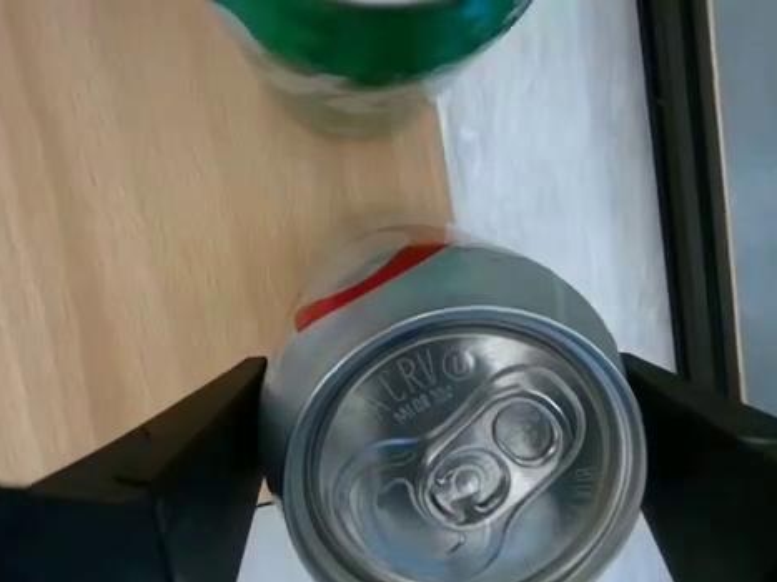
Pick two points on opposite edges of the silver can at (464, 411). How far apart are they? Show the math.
True span ~ 6.3 cm
Edges: (262, 411), (638, 411)
Apparent span = 638 - 262 = 376 px
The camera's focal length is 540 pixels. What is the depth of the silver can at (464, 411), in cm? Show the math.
Distance from the camera = focal length * true span / apparent span = 540 * 6.3 / 376 = 9.0 cm
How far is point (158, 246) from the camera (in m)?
0.196
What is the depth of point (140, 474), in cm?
6.3
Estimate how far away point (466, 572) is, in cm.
9.1
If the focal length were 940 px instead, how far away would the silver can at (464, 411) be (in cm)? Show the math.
Distance from the camera = focal length * true span / apparent span = 940 * 6.3 / 376 = 15.8 cm
